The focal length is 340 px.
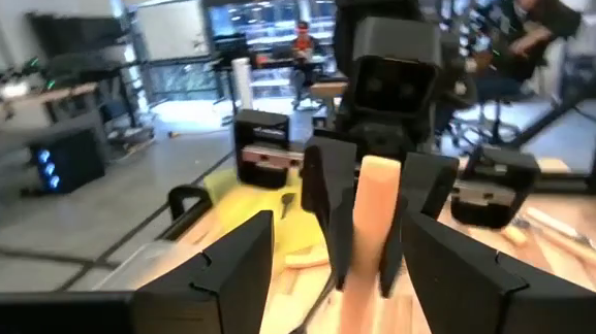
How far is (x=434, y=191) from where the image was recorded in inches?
6.85

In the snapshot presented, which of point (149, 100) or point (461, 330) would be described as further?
point (149, 100)

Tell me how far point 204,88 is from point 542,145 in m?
4.342

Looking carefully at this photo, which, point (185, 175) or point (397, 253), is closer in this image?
point (397, 253)

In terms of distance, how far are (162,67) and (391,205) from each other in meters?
5.637

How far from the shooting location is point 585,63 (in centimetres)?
367.2

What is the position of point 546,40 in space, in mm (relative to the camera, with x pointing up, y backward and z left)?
(764, -1963, -1504)

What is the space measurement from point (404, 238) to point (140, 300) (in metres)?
0.082

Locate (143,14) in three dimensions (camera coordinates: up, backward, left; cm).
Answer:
(225.5, -497.3, 229.1)

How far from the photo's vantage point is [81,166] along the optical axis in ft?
9.870

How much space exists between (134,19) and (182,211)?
5362mm

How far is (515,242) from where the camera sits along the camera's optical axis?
48.5 centimetres

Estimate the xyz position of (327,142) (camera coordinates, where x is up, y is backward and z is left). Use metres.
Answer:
(0.014, -0.191, -0.017)

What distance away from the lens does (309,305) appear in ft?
1.389

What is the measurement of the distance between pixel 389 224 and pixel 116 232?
8.179ft

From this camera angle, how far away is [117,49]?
3915 mm

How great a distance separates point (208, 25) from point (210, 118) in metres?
1.364

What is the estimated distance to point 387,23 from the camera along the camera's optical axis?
7.35 inches

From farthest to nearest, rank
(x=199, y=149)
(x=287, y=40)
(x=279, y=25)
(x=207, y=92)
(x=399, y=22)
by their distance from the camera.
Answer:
(x=207, y=92) > (x=279, y=25) > (x=287, y=40) > (x=199, y=149) > (x=399, y=22)

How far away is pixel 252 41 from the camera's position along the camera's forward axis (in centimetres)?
420.3

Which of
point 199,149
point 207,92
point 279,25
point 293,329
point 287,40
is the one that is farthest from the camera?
point 207,92

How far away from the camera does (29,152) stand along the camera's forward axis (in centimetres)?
279.2

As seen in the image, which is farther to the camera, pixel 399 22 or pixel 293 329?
pixel 293 329
